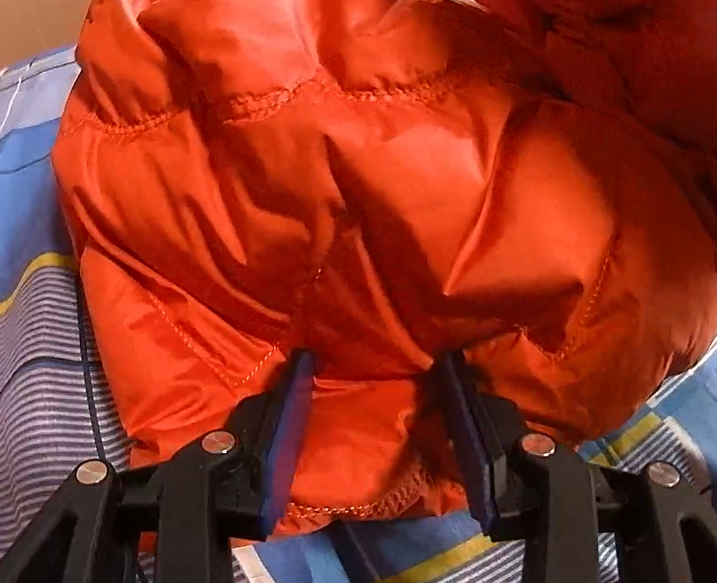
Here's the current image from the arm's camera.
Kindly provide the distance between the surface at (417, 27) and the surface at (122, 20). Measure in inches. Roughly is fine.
about 4 inches

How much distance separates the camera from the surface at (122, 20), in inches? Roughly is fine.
about 4 inches

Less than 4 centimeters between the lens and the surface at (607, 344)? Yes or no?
no

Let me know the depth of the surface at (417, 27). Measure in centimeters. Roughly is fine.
about 10 centimeters

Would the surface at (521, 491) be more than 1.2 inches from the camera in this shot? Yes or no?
yes

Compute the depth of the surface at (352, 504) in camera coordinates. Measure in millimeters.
about 106 millimeters

